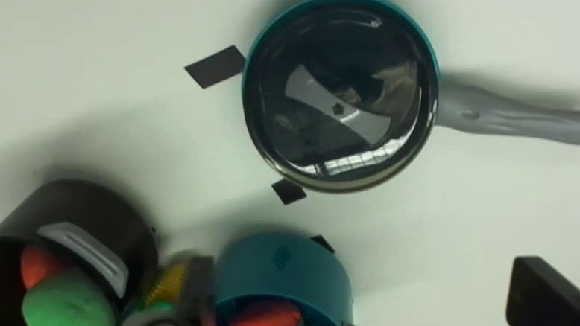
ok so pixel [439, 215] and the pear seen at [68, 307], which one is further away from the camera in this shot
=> Pixel [439, 215].
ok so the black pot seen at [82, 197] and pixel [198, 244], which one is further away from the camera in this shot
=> Pixel [198, 244].
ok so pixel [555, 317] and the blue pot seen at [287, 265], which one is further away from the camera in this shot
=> The blue pot seen at [287, 265].
